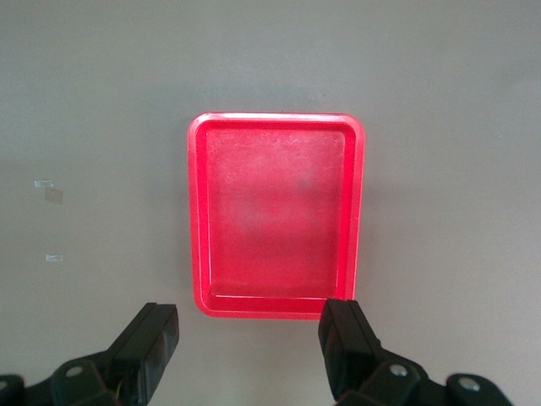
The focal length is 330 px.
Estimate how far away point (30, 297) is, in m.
0.585
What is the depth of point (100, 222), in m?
0.552
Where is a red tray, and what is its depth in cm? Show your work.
Position in the image: (276, 178)
Edge pixels: (273, 317), (276, 113)
Size in the image = sqrt((276 - 273)**2 + (317 - 113)**2) = 204 px
Real size ~ 32.9 cm
Distance from the camera = focal length * real size / size in the image = 330 * 32.9 / 204 = 53.2 cm
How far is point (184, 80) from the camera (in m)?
0.501
